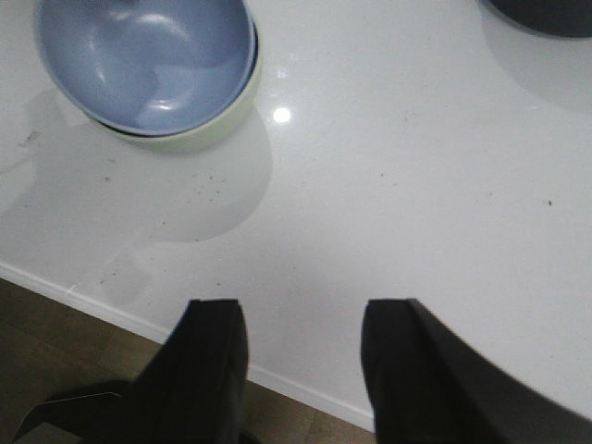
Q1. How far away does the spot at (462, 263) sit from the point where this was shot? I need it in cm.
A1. ~32.4 cm

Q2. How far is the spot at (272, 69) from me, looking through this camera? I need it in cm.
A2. ~38.4 cm

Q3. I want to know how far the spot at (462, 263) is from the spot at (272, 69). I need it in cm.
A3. ~21.6 cm

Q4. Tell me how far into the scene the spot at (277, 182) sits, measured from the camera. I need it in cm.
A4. ~34.6 cm

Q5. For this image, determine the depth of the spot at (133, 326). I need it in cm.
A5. ~30.9 cm

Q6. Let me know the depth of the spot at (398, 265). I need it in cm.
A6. ~32.3 cm

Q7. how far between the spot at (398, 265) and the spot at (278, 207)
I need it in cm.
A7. ~9.6 cm

